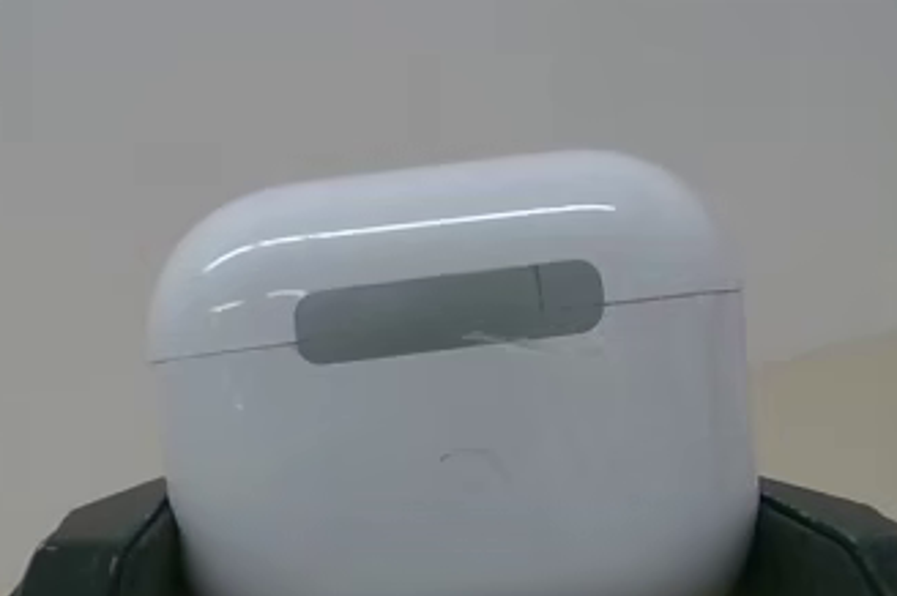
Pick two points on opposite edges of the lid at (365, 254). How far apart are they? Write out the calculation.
Actual span ~ 4.5 cm
Endpoints: (159, 280), (704, 214)
Apparent span = sqrt((704 - 159)**2 + (280 - 214)**2) = 549 px
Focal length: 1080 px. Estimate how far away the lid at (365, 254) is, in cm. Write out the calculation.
Distance = focal length * actual span / apparent span = 1080 * 4.5 / 549 = 8.9 cm
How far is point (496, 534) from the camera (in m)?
0.086
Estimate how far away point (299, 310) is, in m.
0.086
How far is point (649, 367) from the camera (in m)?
0.086
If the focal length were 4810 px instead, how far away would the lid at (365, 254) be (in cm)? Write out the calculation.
Distance = focal length * actual span / apparent span = 4810 * 4.5 / 549 = 39.4 cm
